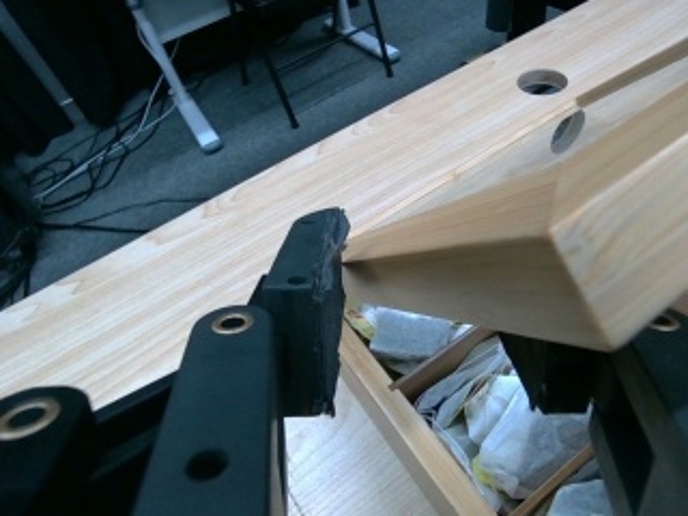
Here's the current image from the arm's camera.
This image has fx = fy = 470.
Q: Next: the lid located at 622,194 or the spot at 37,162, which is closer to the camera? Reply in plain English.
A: The nearer to the camera, of the lid located at 622,194 and the spot at 37,162, is the lid located at 622,194.
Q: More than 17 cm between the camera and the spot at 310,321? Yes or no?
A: No.
